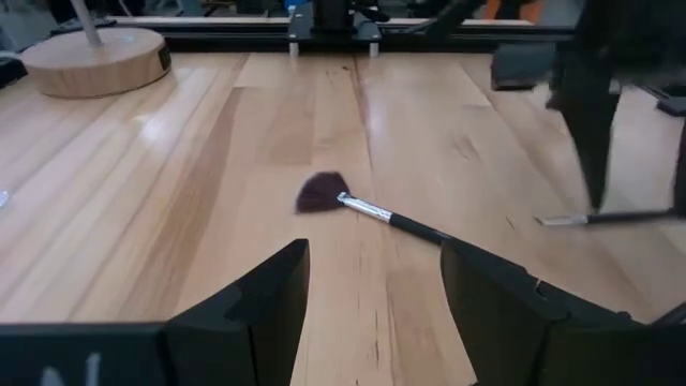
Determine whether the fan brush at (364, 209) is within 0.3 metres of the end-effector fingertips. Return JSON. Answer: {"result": true}
